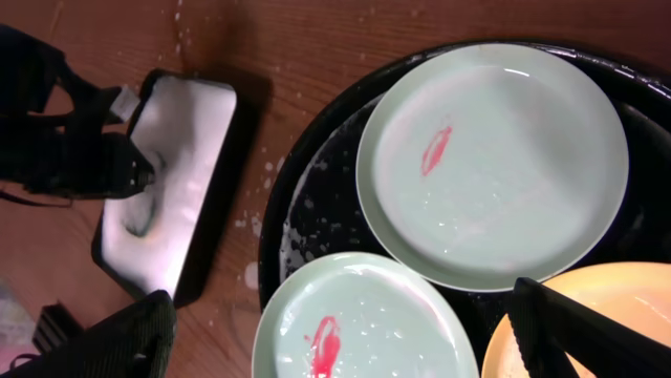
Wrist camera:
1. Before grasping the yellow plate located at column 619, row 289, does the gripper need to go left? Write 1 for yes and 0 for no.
0
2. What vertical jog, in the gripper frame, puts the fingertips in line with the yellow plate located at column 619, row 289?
7.3 centimeters down
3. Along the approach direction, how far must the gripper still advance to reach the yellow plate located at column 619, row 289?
about 9.3 centimeters
